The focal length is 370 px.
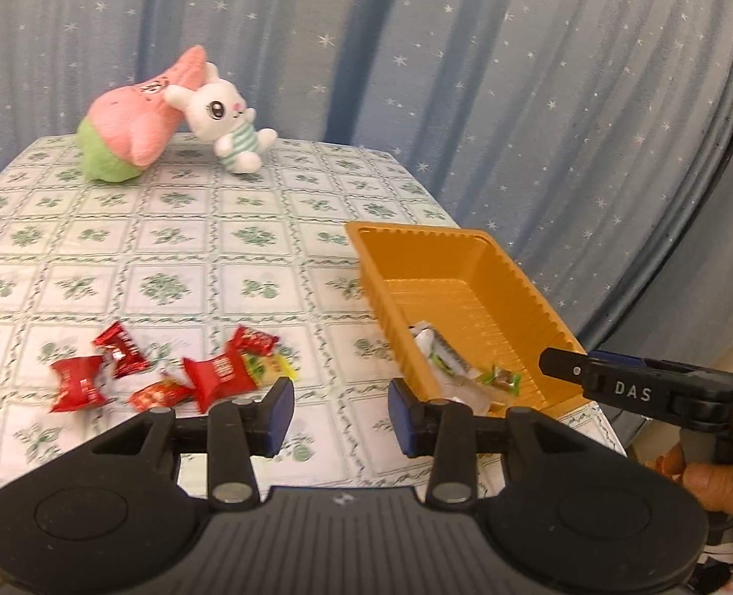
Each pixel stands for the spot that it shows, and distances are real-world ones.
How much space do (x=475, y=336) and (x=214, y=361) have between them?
290mm

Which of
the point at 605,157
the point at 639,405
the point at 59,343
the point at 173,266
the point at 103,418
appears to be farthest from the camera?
the point at 605,157

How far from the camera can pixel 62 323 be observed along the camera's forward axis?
26.5 centimetres

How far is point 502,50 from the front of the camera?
2.275 ft

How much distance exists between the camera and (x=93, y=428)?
21.6cm

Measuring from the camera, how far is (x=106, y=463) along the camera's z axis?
0.187 ft

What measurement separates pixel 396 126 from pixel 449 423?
2.764ft

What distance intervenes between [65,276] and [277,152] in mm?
458

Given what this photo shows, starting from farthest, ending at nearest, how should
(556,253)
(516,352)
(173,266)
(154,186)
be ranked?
(556,253), (154,186), (516,352), (173,266)

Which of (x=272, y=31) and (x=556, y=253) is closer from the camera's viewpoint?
(x=272, y=31)

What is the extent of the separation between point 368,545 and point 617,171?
125.3cm

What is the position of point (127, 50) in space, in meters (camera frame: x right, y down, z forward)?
(-0.544, -0.579, 0.594)

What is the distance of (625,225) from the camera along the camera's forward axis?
0.994 metres

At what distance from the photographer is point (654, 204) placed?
2.975 feet

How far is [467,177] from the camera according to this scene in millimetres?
921

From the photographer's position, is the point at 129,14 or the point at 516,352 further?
the point at 129,14

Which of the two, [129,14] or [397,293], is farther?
[129,14]

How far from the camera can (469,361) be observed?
39.4 centimetres

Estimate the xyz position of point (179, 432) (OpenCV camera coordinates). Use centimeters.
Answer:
(-4.8, 3.5, 8.4)

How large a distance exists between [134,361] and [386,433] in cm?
21.9

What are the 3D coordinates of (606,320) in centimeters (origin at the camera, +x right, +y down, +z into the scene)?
(87.3, 8.5, 115.7)

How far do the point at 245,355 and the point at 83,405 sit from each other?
14.4 cm

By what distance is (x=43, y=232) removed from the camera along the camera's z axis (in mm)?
327
